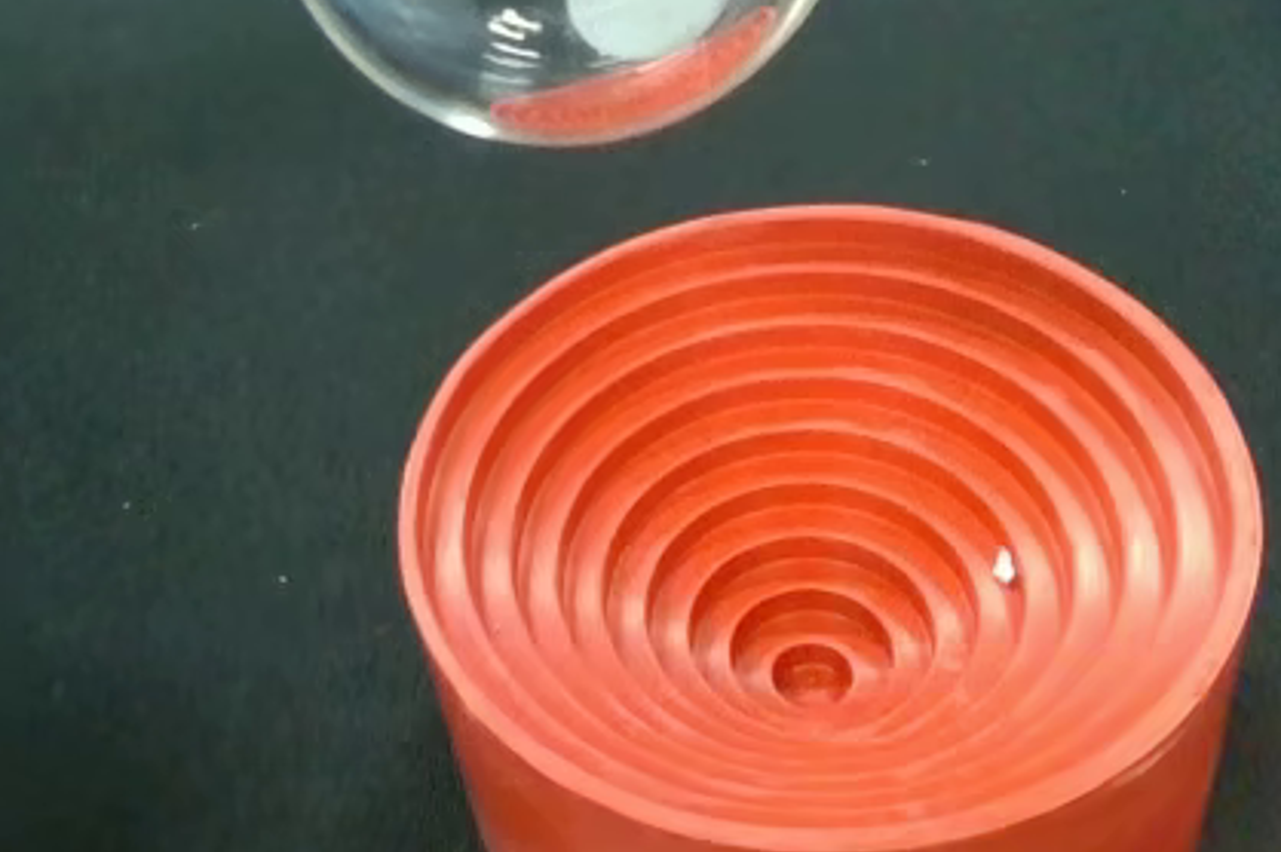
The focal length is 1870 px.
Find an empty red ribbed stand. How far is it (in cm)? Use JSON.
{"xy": [832, 593], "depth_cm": 24.8}
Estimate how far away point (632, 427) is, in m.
0.245
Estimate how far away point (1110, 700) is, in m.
0.196
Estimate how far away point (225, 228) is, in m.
0.342
